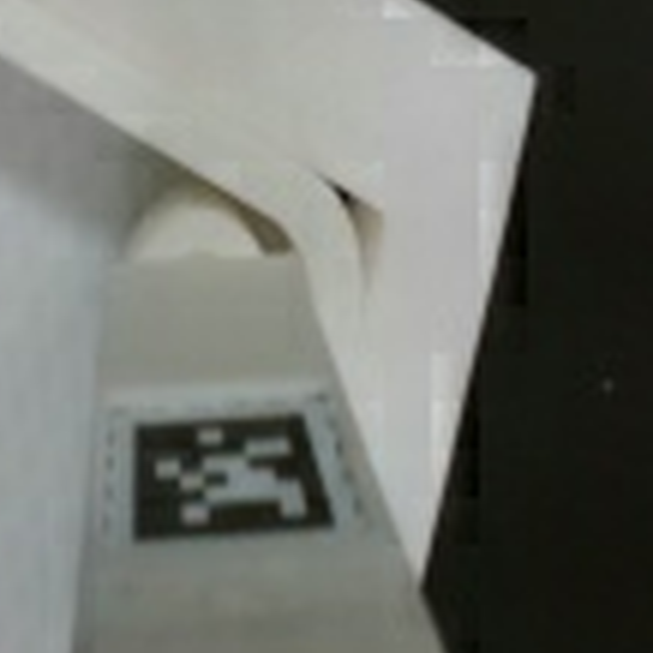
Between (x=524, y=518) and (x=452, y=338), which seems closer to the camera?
(x=452, y=338)

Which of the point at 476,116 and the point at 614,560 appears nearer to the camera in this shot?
the point at 476,116

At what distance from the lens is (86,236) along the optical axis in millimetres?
186

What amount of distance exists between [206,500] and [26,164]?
10.0 cm

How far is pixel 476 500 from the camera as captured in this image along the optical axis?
0.685ft

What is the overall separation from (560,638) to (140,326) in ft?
0.384

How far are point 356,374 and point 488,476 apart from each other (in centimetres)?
4.8

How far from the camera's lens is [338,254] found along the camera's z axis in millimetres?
168

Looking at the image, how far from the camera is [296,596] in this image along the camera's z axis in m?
0.087

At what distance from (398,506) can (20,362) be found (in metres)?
0.077

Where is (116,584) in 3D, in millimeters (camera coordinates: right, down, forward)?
(-19, 13, 84)

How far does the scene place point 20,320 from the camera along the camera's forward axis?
18.5 centimetres

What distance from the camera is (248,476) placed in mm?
104

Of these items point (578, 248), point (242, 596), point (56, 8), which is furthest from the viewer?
point (578, 248)

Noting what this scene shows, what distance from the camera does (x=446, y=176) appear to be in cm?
17.3

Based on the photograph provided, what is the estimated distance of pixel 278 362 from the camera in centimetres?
12.9

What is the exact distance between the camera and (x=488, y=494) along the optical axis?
0.686ft

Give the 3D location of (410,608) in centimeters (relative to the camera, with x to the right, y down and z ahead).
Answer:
(0.8, 1.4, 8.6)

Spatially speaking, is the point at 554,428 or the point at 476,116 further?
the point at 554,428

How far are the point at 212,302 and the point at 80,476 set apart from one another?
59mm

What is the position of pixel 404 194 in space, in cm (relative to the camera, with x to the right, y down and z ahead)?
(1.4, -1.3, 17.2)

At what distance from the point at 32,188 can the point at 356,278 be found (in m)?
0.065

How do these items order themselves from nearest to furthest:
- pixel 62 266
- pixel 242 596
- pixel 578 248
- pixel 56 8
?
1. pixel 242 596
2. pixel 56 8
3. pixel 62 266
4. pixel 578 248
